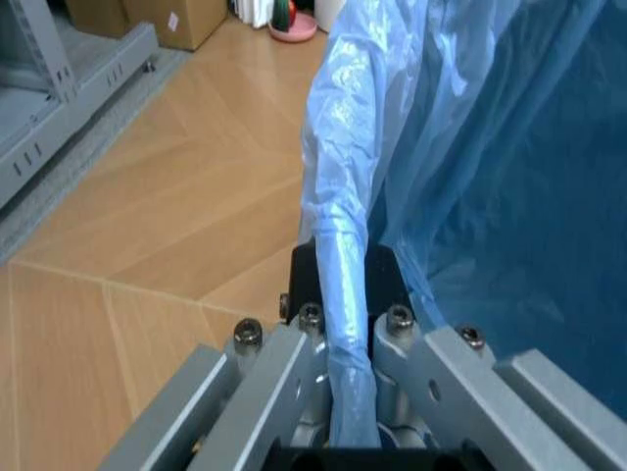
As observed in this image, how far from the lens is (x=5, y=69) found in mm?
731

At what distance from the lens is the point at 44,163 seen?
0.70 metres

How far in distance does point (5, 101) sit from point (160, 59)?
49.3cm

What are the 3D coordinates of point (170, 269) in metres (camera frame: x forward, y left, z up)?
(0.599, 0.272, -0.049)

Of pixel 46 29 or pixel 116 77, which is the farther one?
pixel 116 77

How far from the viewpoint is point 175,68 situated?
42.40 inches

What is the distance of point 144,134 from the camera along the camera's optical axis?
2.760 feet

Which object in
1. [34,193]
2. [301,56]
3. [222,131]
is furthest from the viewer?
[301,56]

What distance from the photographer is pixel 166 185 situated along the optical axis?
0.73 meters

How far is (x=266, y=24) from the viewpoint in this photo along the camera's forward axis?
4.367 ft

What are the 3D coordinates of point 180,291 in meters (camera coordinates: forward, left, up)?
(0.573, 0.242, -0.078)

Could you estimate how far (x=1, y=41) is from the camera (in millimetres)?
716

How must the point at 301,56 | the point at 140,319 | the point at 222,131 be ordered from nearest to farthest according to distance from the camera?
the point at 140,319, the point at 222,131, the point at 301,56

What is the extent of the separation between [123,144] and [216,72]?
0.40 meters

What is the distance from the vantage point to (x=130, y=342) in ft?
1.68

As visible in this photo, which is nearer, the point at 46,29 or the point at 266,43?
the point at 46,29

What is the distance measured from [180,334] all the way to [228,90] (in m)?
0.68

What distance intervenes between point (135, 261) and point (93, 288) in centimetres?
7.7

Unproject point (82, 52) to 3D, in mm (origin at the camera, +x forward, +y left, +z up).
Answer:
(1081, 803, 478)

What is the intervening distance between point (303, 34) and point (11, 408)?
122.1 centimetres

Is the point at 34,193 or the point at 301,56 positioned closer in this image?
the point at 34,193

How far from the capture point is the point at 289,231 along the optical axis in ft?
2.21

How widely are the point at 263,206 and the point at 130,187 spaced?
0.31 metres
